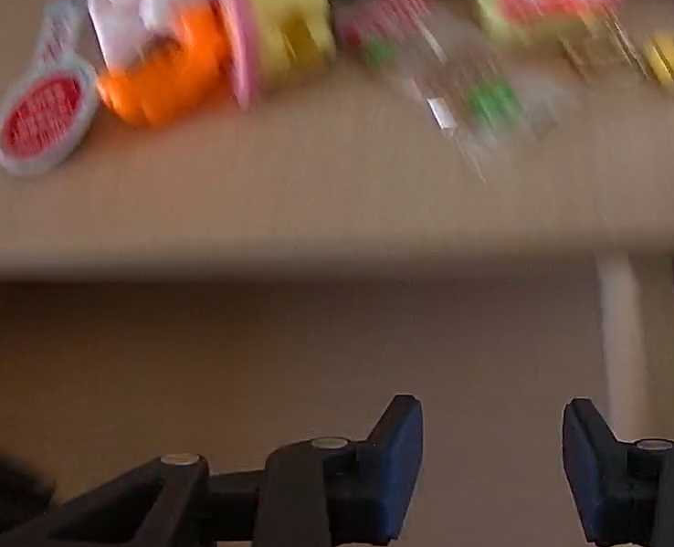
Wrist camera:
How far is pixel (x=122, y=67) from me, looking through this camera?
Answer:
11.5 inches
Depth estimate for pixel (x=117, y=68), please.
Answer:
11.5 inches
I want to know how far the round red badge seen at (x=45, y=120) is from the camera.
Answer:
11.6 inches
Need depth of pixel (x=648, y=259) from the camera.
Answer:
9.6 inches
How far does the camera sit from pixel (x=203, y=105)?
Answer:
11.8 inches
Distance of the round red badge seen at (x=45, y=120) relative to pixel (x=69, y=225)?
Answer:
2.4 inches
